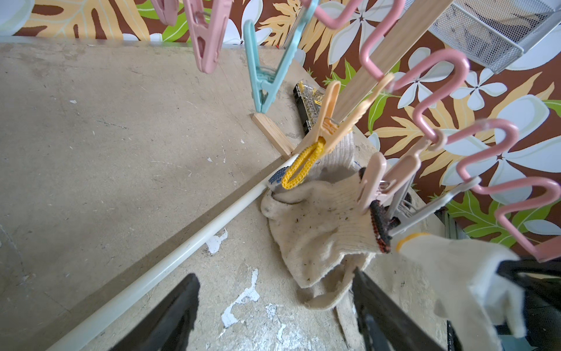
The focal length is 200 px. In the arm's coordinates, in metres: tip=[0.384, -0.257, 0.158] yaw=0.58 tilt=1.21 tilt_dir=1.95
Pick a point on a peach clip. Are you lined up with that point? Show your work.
Peach clip: at (349, 124)
Spot straight below the gripper: (210, 314)
Error right in the picture ≈ 0.037 m
Error up in the picture ≈ 0.093 m
Picture right, in the arm's axes = (cos(yaw), sin(yaw)) = (cos(0.58), sin(0.58)) = (0.836, 0.548)
Picture up, in the arm's axes = (-sin(yaw), cos(yaw)) = (-0.548, 0.836)
Move = error right × picture right + error up × picture up = 0.037 × (0.836, 0.548) + 0.093 × (-0.548, 0.836) = (-0.020, 0.098) m
New position = tip + move = (0.384, -0.257) + (-0.020, 0.098) = (0.364, -0.159) m
Distance to move = √((-0.020)² + 0.098²) = 0.100 m
Lined up (within 0.02 m)? 0.100 ≥ 0.02, so no
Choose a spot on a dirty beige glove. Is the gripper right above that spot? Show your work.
Dirty beige glove: at (319, 218)
Spot straight below the gripper: (210, 314)
Error right in the picture ≈ 0.082 m
Error up in the picture ≈ 0.079 m
Picture right, in the arm's axes = (cos(yaw), sin(yaw)) = (cos(0.58), sin(0.58)) = (0.836, 0.548)
Picture up, in the arm's axes = (-sin(yaw), cos(yaw)) = (-0.548, 0.836)
Move = error right × picture right + error up × picture up = 0.082 × (0.836, 0.548) + 0.079 × (-0.548, 0.836) = (0.025, 0.111) m
New position = tip + move = (0.384, -0.257) + (0.025, 0.111) = (0.409, -0.146) m
Distance to move = √(0.025² + 0.111²) = 0.114 m
Lined up (within 0.02 m)? 0.114 ≥ 0.02, so no
